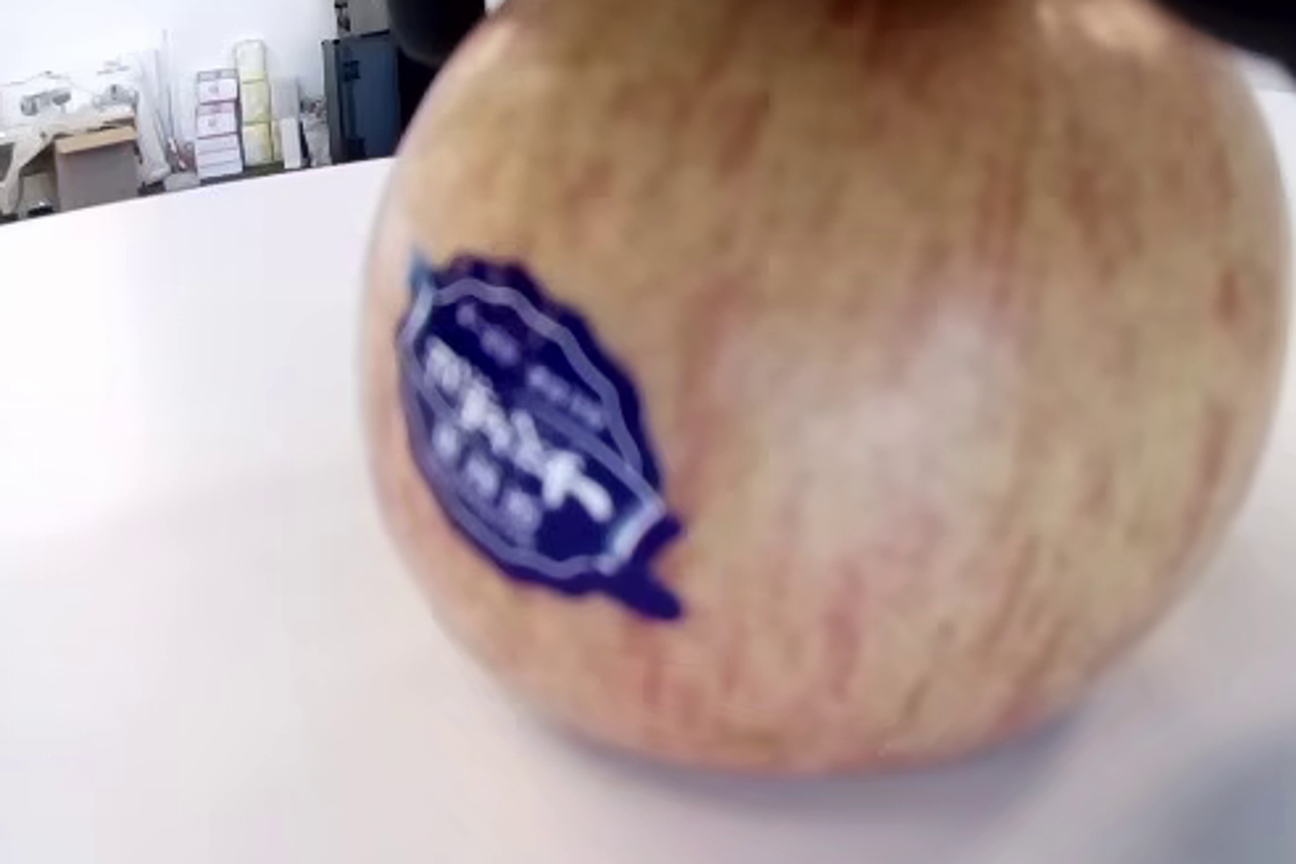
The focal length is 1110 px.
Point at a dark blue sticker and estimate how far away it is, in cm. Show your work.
Location: (528, 435)
Endpoints: (465, 255), (583, 594)
Apparent size = √((583 − 465)² + (594 − 255)²) = 359 px
Actual size ≈ 2.4 cm
Distance = focal length × actual size ÷ apparent size = 1110 × 2.4 ÷ 359 = 7.4 cm
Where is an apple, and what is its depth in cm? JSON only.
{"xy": [823, 338], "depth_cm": 6.6}
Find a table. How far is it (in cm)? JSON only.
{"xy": [164, 746], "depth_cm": 9.7}
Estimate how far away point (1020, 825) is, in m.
0.088
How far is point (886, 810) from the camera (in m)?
0.092
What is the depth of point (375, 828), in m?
0.088
